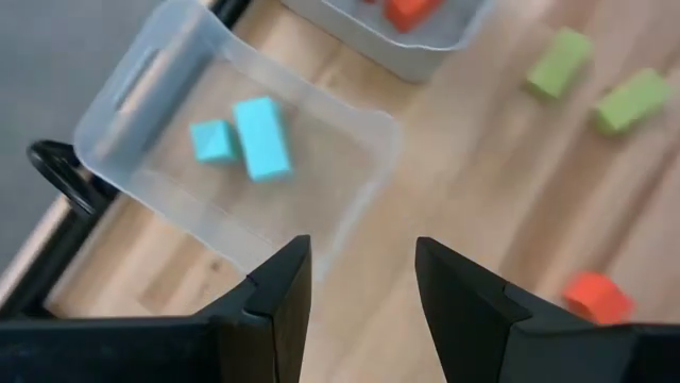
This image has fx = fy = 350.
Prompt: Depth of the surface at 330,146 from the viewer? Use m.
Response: 0.307 m

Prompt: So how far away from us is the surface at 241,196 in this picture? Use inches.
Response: 12.0 in

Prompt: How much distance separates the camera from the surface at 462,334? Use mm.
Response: 75 mm

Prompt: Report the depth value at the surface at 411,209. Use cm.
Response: 30.2 cm

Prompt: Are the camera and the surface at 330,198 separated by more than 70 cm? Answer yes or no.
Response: No

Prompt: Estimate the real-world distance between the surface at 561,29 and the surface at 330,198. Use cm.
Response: 26.1 cm

